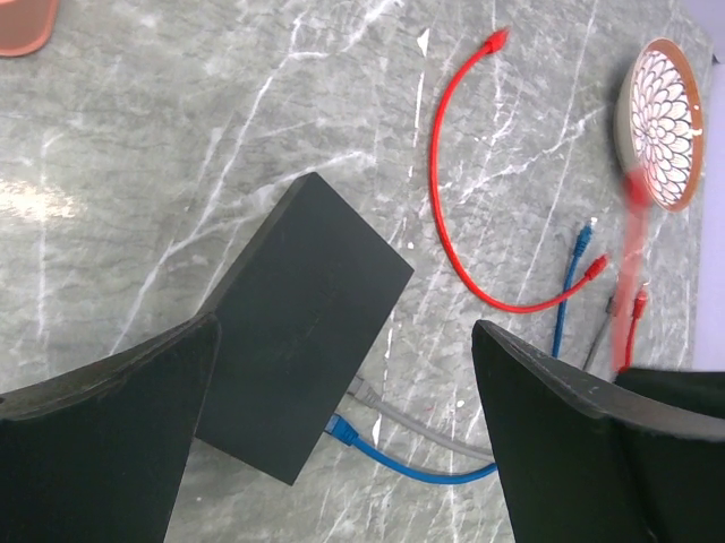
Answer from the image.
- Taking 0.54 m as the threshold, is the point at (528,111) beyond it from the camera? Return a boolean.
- false
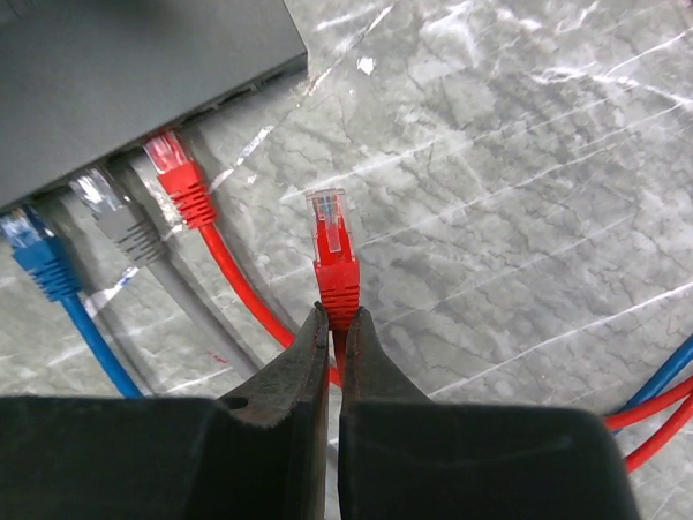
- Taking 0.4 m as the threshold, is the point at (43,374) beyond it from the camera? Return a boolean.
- false
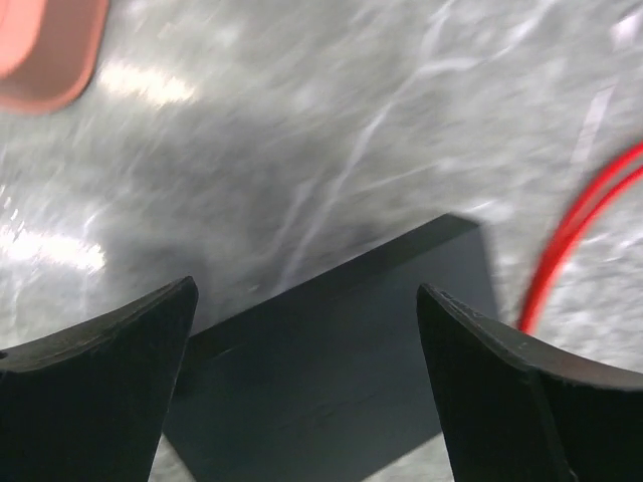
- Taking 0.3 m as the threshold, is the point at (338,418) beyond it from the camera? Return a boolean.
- false
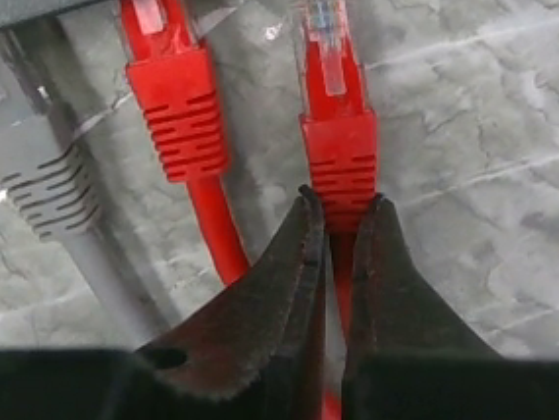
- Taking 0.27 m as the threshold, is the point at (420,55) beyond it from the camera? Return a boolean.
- false
